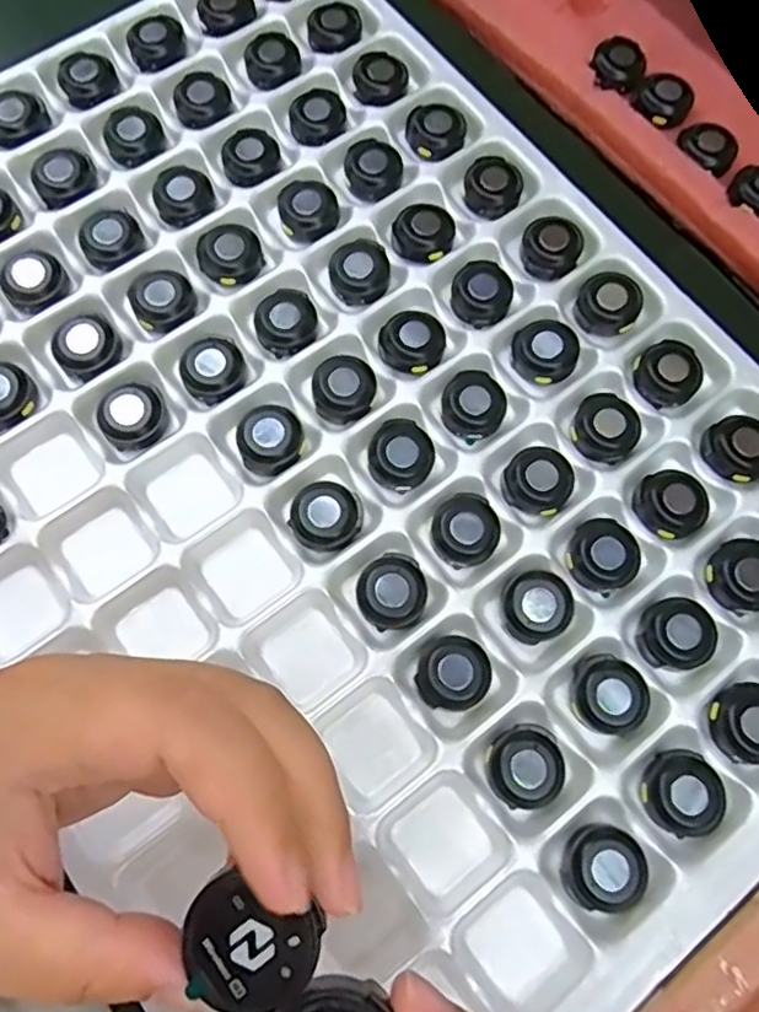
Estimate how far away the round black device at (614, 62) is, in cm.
39.2
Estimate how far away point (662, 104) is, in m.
0.38
